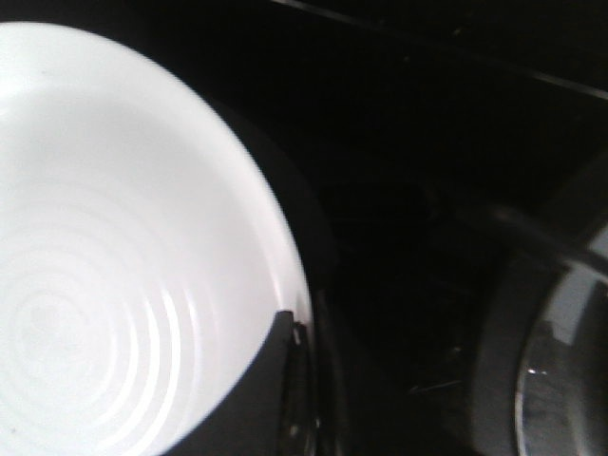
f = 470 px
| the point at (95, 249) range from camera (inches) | 5.8 |
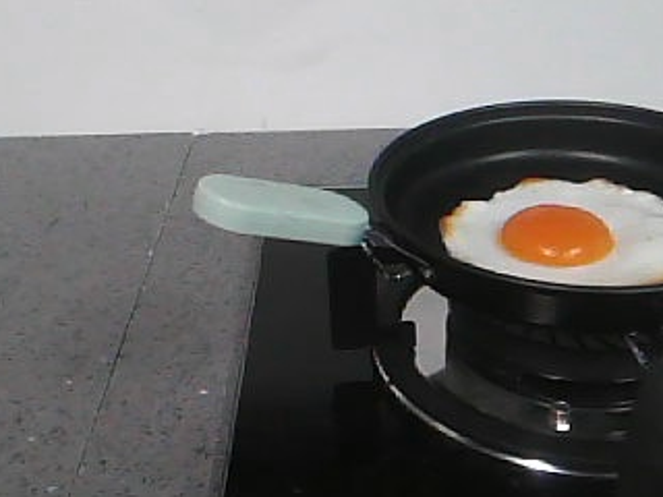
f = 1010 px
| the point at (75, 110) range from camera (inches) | 27.3 |
